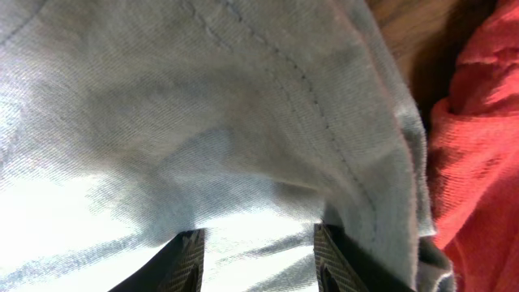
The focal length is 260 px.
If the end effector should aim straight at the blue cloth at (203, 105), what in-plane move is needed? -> Left by 1.4 cm, then up by 5.2 cm
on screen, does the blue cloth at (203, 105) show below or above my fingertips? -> Above
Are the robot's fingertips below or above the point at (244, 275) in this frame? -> Above
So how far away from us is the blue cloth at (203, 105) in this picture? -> 6.8 cm
